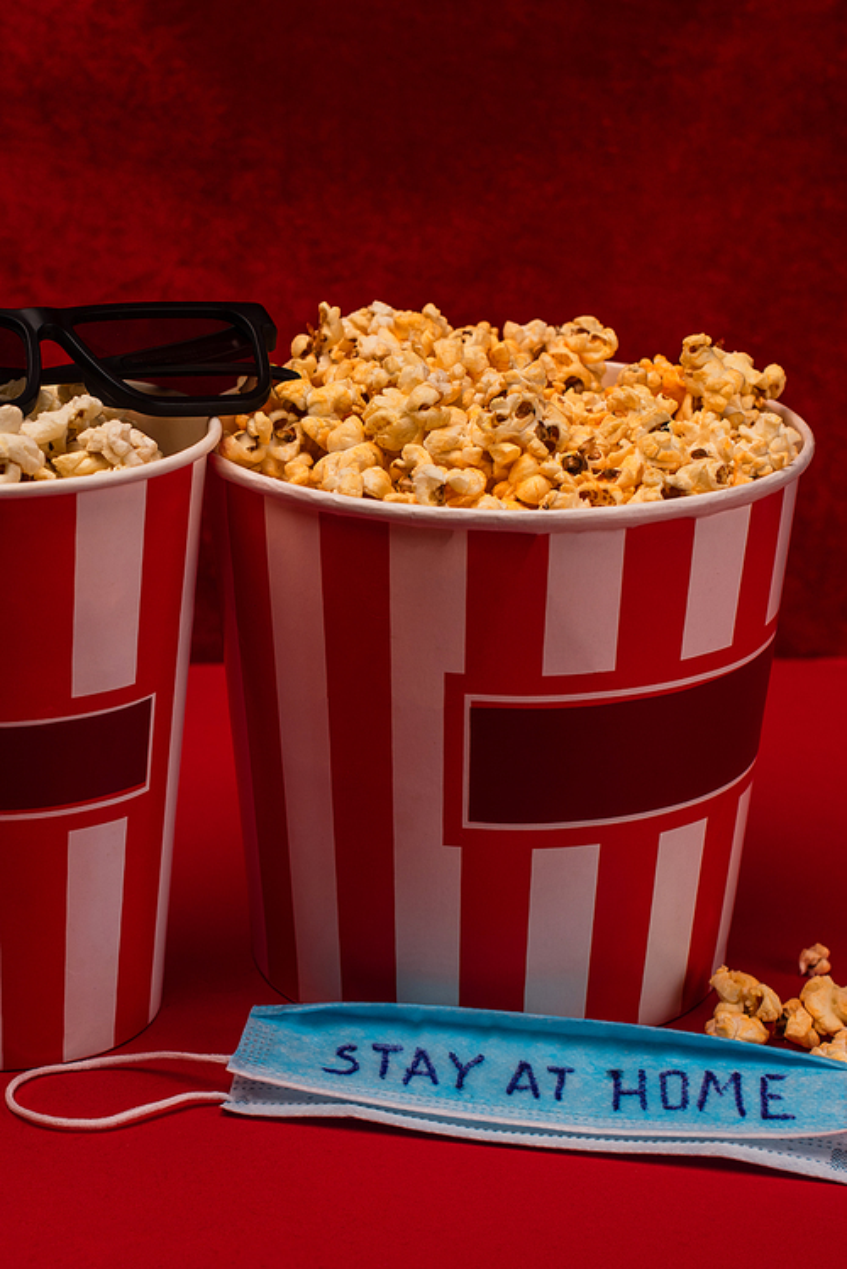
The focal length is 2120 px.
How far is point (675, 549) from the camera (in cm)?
58.3
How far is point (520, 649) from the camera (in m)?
0.585
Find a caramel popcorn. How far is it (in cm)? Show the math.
Position in the image: (510, 414)
Edge pixels: (231, 419), (800, 439)
Size in the image = sqrt((800 - 231)^2 + (439 - 419)^2) = 569 px
Real size: about 16.6 cm
Distance from the camera = focal length * real size / size in the image = 2120 * 16.6 / 569 = 61.8 cm
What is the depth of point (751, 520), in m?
0.598
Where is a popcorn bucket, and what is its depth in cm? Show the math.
Position in the image: (498, 742)
Edge pixels: (244, 803), (768, 671)
Size in the image = sqrt((768 - 244)^2 + (803 - 671)^2) = 540 px
Real size: about 15.5 cm
Distance from the camera = focal length * real size / size in the image = 2120 * 15.5 / 540 = 60.9 cm
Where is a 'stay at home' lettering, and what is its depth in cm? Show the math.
Position in the image: (561, 1088)
Edge pixels: (321, 1068), (785, 1102)
Size in the image = sqrt((785 - 321)^2 + (1102 - 1068)^2) = 465 px
Real size: about 13.2 cm
Distance from the camera = focal length * real size / size in the image = 2120 * 13.2 / 465 = 60.2 cm
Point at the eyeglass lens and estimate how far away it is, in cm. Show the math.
Position in the image: (173, 351)
Edge pixels: (77, 336), (256, 365)
Size in the image = sqrt((256 - 77)^2 + (365 - 336)^2) = 181 px
Real size: about 5.4 cm
Distance from the camera = focal length * real size / size in the image = 2120 * 5.4 / 181 = 63.2 cm
